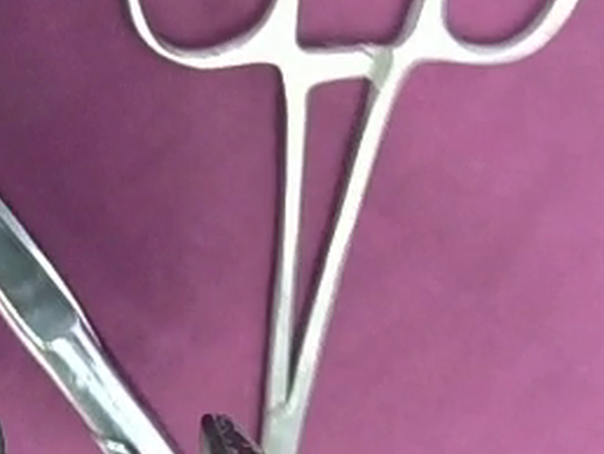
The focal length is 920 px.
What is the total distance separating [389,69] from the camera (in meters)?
0.142

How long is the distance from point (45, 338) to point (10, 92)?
45 millimetres

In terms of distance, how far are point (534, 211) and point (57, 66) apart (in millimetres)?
87

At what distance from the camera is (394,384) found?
182 mm

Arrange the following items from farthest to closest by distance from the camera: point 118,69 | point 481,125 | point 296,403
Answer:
1. point 296,403
2. point 481,125
3. point 118,69

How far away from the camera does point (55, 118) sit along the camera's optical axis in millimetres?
131

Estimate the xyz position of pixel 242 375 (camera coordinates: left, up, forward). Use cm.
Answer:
(1.1, -2.8, 16.9)

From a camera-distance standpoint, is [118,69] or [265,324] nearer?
[118,69]

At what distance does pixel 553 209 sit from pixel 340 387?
50 millimetres

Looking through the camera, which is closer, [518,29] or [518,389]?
[518,29]

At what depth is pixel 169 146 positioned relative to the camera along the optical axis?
5.49 inches

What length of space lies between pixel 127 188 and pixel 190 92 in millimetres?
18

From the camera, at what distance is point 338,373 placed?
0.176 meters

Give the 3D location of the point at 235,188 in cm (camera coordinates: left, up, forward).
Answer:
(1.1, 0.6, 14.7)

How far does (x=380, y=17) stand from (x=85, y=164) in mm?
49

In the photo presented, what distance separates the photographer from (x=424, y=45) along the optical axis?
14.2 cm

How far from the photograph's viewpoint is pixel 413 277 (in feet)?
0.553

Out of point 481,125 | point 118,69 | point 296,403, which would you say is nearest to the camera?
point 118,69

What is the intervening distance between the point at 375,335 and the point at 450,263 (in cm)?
1.9

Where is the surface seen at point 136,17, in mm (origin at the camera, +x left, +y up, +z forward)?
(23, 29, 126)

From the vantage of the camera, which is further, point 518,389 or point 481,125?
point 518,389

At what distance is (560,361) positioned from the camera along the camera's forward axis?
0.628 feet

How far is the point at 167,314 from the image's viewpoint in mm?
157
